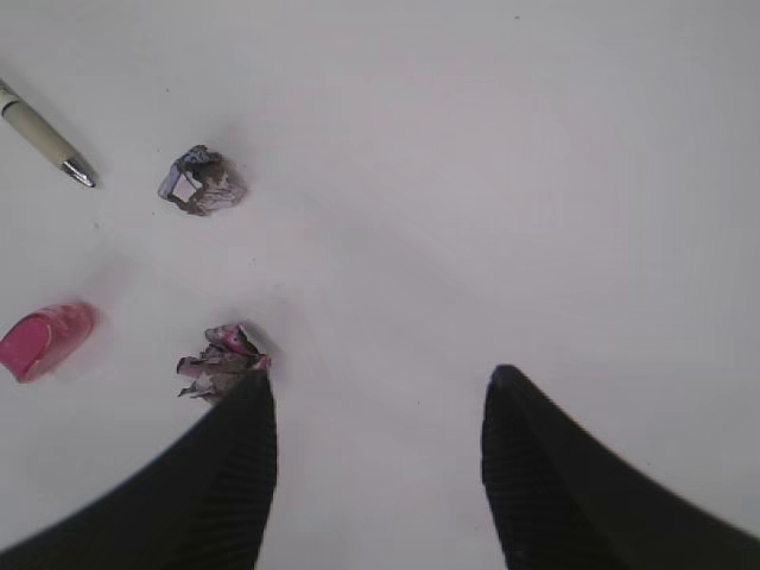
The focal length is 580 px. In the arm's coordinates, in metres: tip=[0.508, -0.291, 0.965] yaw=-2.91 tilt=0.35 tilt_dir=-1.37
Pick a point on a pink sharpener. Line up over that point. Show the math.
Pink sharpener: pixel (51, 333)
Going straight down, the gripper lands at: (366, 285)
Gap right in the picture ~ -0.140 m
Gap up in the picture ~ -0.015 m
Picture right, in the arm's axes = (cos(yaw), sin(yaw)) = (cos(-2.91), sin(-2.91)) = (-0.973, -0.230)
Picture up, in the arm's axes = (-sin(yaw), cos(yaw)) = (0.230, -0.973)
Move = gap right * picture right + gap up * picture up = -0.140 * (-0.973, -0.230) + (-0.015) * (0.230, -0.973) = (0.133, 0.047) m
Goal = tip + move = (0.508, -0.291) + (0.133, 0.047) = (0.641, -0.244) m
Distance to move = sqrt(0.133**2 + 0.047**2) = 0.141 m
Lined up before moving (within 0.02 m)? 0.141 >= 0.02, so no
